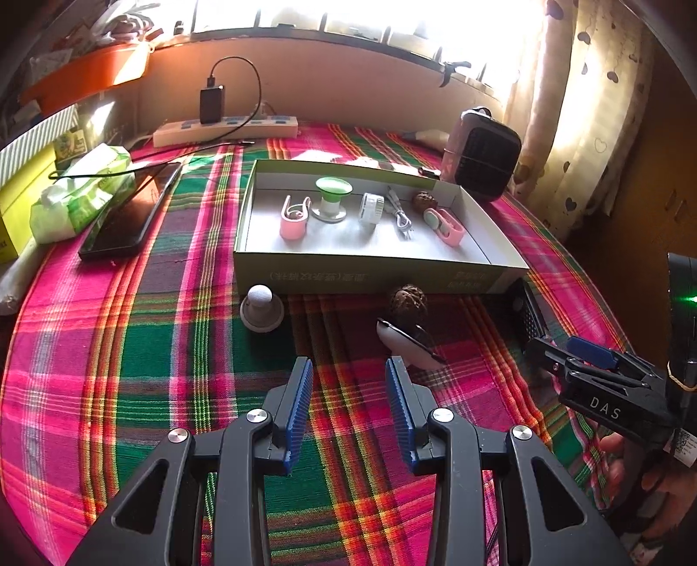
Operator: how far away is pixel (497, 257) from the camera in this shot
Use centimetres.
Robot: 24.2 centimetres
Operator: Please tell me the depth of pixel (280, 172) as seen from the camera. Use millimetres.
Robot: 242 millimetres
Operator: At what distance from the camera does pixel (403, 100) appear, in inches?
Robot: 19.4 inches
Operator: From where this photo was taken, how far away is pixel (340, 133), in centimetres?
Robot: 45.8 centimetres
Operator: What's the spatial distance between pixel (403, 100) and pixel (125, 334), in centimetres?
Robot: 65.8 centimetres
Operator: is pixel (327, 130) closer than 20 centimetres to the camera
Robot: no
